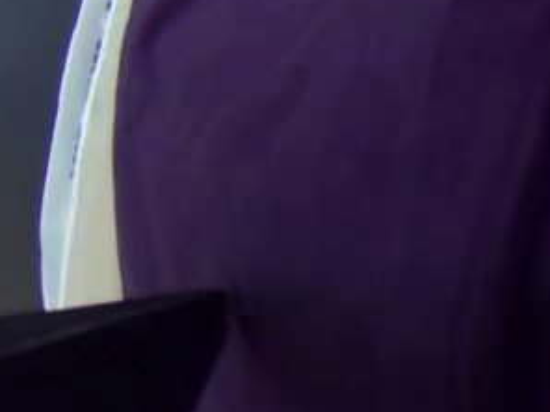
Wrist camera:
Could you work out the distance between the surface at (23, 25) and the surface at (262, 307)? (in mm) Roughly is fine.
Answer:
about 1236 mm
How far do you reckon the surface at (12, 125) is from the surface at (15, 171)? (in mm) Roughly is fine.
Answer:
about 91 mm
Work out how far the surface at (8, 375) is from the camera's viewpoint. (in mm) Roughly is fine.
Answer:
about 61 mm
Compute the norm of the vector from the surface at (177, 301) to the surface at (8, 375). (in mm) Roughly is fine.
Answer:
about 37 mm
